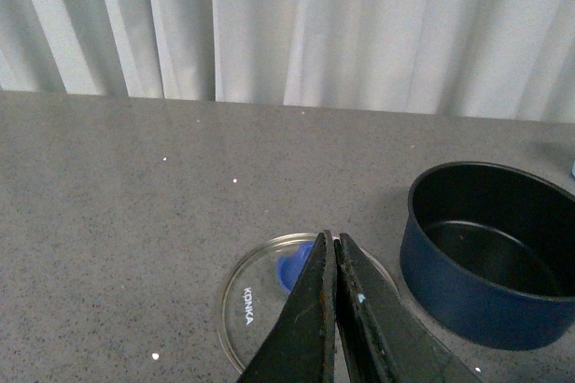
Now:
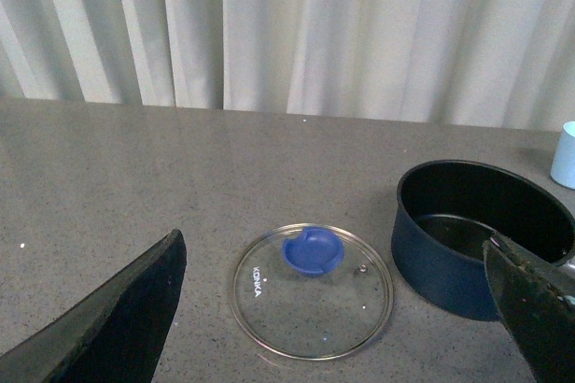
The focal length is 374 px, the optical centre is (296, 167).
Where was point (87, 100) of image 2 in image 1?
[68, 91]
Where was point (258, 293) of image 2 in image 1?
[249, 320]
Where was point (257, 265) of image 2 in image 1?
[249, 285]
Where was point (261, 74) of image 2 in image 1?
[256, 63]
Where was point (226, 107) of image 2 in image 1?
[218, 98]
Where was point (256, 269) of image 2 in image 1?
[247, 290]
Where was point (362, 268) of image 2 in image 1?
hidden
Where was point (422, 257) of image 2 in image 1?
[438, 278]
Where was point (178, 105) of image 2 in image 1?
[167, 95]
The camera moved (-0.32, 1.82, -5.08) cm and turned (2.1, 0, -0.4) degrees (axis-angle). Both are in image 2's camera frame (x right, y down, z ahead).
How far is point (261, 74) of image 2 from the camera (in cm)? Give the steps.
In image 1: (256, 63)
Lens distortion: small
With the camera's turn undone = (256, 63) rotated by (-2.1, 0, 0.4) degrees = (257, 77)
Parallax in x = 257 - 261 = -4 px, too small to triangulate
Depth by eye ≈ 70.9 cm
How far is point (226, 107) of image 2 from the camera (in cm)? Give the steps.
In image 1: (218, 98)
Lens distortion: small
With the camera's turn undone = (218, 98) rotated by (-2.1, 0, 0.4) degrees = (219, 112)
Parallax in x = 219 - 226 = -7 px, too small to triangulate
Depth by eye ≈ 75.3 cm
